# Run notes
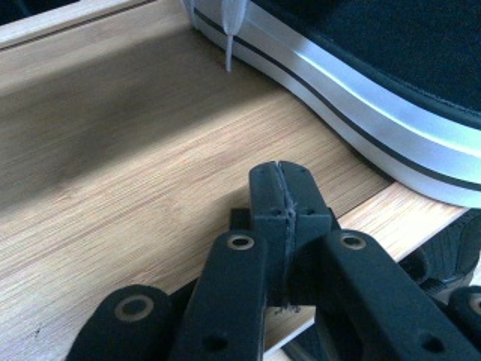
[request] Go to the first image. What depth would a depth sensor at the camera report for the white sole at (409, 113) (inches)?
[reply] around 3.7 in
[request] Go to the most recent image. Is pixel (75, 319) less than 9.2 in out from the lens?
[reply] yes
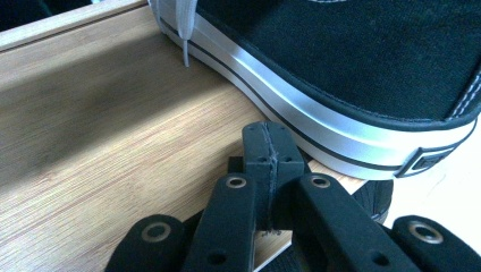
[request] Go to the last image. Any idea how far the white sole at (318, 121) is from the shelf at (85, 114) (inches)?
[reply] around 4.8 in
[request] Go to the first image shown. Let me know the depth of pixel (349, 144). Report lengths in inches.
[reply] around 5.0 in
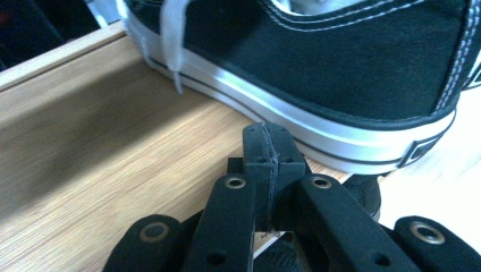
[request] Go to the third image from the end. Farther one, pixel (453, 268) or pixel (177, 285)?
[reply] pixel (453, 268)
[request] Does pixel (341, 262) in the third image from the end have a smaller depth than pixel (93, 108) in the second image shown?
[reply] yes
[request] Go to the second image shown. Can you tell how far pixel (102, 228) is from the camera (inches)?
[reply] around 3.8 in
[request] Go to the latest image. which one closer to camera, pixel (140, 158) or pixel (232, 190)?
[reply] pixel (232, 190)
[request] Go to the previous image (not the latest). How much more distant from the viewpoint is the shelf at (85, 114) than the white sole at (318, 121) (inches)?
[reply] around 1.8 in
